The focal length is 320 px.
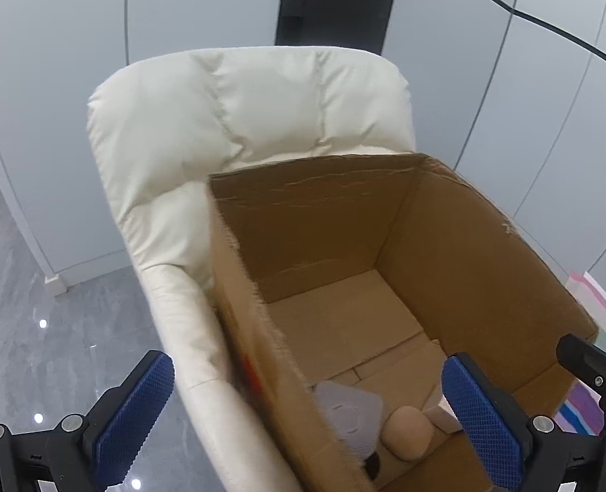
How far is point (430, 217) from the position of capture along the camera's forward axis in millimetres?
388

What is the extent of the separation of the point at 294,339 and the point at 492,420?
1.138 ft

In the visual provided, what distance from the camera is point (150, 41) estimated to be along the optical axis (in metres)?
0.562

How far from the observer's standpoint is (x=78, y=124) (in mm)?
592

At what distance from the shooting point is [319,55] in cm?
43.9

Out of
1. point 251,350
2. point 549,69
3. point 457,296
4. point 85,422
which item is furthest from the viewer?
point 549,69

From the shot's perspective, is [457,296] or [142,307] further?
[142,307]

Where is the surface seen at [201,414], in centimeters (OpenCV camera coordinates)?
(-8.1, 13.2, 21.9)

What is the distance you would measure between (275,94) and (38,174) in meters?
0.662

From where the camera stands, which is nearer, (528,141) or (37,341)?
(37,341)

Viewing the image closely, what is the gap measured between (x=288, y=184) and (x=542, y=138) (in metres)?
1.393

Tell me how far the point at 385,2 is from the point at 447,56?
41.0cm

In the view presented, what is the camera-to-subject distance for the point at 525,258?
27.8 cm

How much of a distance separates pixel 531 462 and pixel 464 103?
155.8 cm

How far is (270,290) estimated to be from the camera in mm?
422

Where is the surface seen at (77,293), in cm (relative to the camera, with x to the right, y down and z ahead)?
(-74.0, 14.4, 85.3)

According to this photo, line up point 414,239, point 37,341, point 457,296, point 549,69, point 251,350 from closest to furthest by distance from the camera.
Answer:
point 251,350 < point 457,296 < point 414,239 < point 37,341 < point 549,69

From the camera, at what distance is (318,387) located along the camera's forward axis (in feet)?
1.063

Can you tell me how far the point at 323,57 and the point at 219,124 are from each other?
0.204 meters

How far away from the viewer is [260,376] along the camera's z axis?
24.0cm

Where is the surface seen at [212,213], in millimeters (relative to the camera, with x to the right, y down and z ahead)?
(-69, -25, 239)

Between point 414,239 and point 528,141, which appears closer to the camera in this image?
point 414,239

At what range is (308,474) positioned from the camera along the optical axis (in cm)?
20.5
